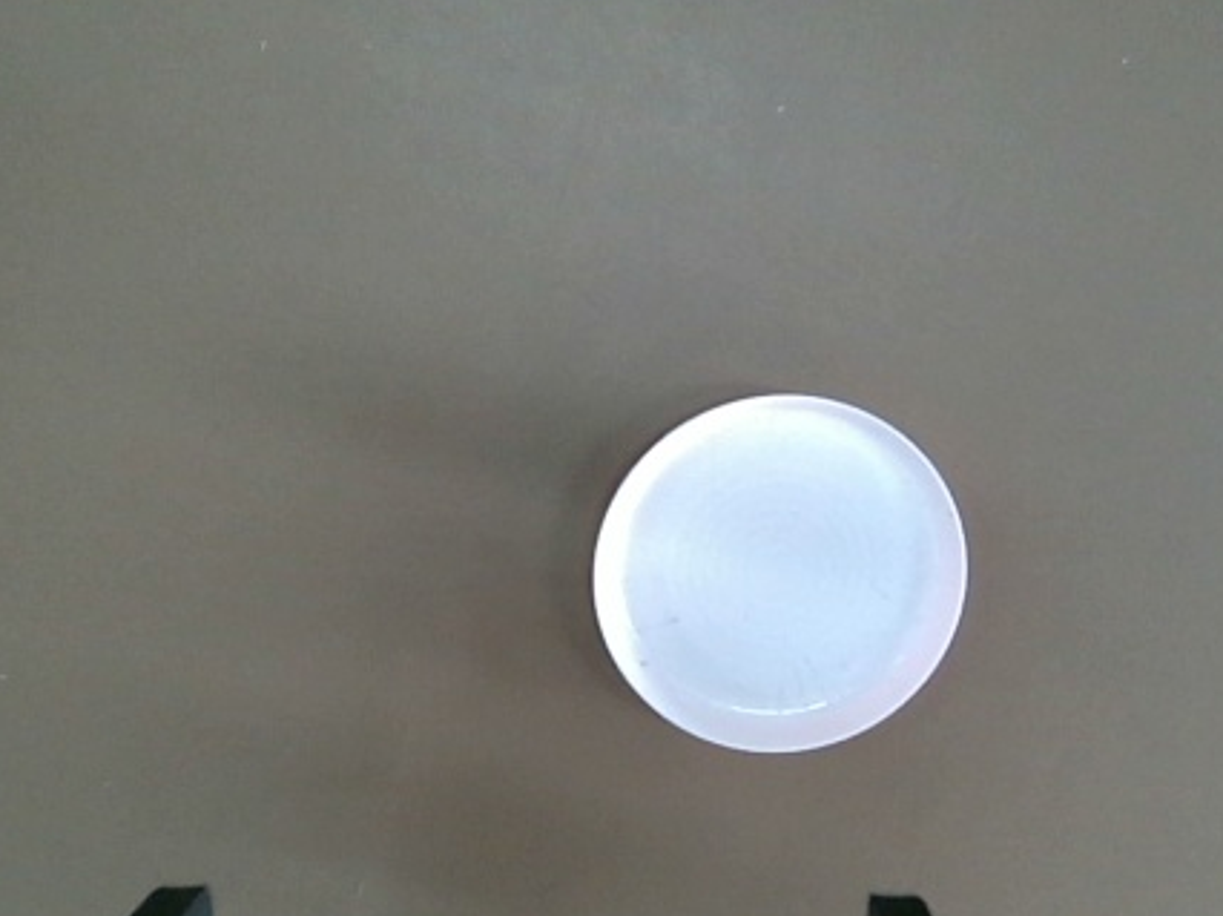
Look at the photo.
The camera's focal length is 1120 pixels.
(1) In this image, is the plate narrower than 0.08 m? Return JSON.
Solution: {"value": false}
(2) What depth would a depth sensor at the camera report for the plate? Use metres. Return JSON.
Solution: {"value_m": 0.567}
